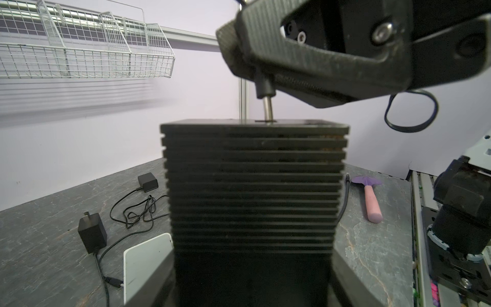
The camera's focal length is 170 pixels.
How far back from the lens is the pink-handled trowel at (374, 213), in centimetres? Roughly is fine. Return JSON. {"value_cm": 36}
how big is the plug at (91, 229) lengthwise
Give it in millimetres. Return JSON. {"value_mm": 66}
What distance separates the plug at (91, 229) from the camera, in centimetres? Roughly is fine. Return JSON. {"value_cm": 29}
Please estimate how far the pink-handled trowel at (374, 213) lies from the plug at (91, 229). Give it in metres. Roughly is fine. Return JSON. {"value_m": 0.53}
